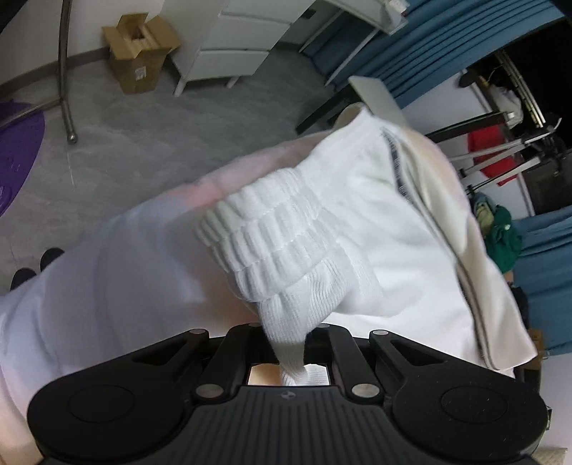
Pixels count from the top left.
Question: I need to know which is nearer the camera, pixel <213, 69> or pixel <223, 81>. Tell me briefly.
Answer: Pixel <213, 69>.

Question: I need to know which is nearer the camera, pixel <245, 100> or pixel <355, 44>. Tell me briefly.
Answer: Pixel <245, 100>.

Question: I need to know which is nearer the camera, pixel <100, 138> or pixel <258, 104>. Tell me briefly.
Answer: Pixel <100, 138>.

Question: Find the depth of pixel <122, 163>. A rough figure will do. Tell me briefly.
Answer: 30 in or so.

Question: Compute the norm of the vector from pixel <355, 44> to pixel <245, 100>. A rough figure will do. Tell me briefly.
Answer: I'd say 40 in.

